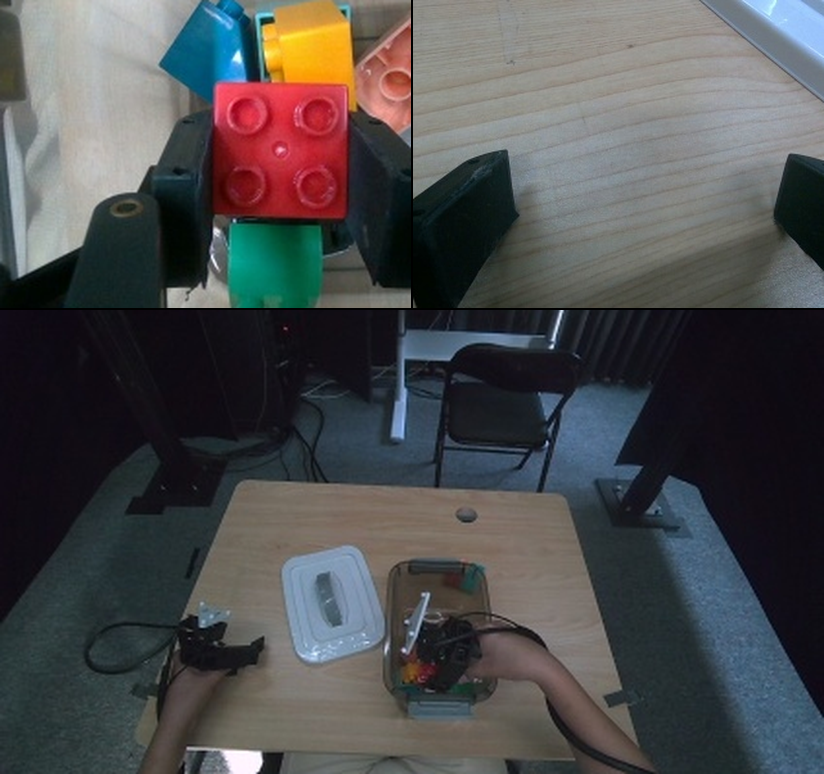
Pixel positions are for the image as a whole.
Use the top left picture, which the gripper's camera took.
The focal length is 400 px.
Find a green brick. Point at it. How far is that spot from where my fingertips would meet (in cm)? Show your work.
Where the fingertips would meet: at (269, 149), depth ≈ 11.2 cm
Green brick: at (274, 279), depth ≈ 13.2 cm
Forward = object depth - fingertip depth = 13.2 - 11.2 = 2.0 cm
Right of the fingertips ≈ 0.3 cm
Down from the fingertips ≈ 4.4 cm
Straight-line distance = sqrt(forward^2 + right^2 + down^2) = sqrt(2.0^2 + 0.3^2 + 4.4^2) = 4.8 cm
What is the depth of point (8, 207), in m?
0.186
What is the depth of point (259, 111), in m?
0.094
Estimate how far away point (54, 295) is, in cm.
6.6
